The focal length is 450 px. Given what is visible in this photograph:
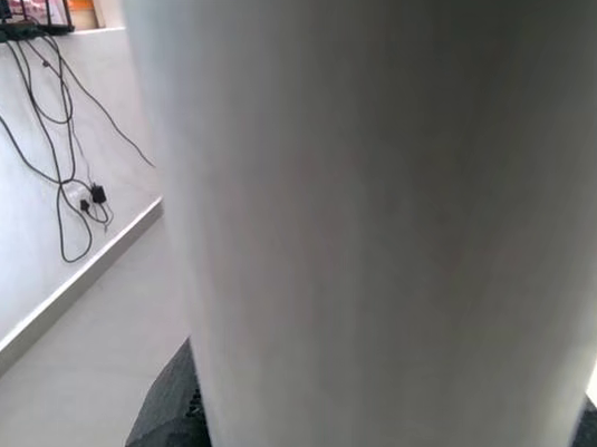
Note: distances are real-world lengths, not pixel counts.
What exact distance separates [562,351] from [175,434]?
0.174ft

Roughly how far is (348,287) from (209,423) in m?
0.032

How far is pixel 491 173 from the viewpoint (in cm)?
4.5

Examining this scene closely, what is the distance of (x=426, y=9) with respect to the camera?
0.040 meters

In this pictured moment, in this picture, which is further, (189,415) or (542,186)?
(189,415)

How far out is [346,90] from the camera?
0.043 metres

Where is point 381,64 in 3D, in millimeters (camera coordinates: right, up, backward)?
(8, 15, -42)

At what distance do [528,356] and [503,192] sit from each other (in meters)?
0.022

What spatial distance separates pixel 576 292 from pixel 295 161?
36mm

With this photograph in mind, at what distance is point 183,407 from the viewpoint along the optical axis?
0.218 ft

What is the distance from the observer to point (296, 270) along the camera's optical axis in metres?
0.051

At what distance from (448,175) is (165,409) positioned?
0.172 ft

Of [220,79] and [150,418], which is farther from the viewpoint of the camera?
[150,418]

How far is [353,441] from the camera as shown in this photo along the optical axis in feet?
0.196

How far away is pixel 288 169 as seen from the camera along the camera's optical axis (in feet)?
0.156

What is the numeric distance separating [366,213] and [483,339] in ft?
0.070

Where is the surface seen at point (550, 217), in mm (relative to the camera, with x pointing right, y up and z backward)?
(27, 1, -47)

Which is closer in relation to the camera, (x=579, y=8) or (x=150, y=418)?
(x=579, y=8)

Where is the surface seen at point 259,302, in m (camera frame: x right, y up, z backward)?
(-0.005, -0.010, -0.054)

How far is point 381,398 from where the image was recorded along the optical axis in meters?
0.056

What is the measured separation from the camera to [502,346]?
2.07 inches
